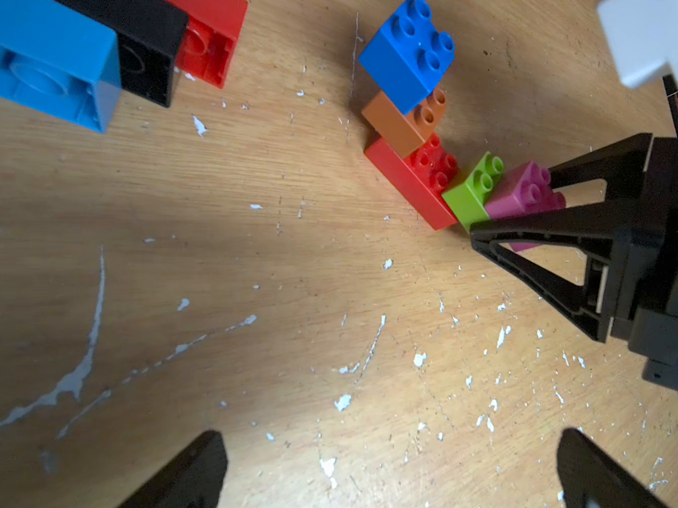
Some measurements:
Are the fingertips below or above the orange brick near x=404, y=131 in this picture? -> Below
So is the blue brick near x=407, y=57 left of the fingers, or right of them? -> Right
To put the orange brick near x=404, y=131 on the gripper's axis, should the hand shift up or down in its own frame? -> Up
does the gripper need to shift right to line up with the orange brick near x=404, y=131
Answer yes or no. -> Yes
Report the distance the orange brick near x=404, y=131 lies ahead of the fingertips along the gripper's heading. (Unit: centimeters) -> 11.8 cm
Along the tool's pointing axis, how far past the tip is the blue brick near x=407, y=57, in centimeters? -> 10.4 cm
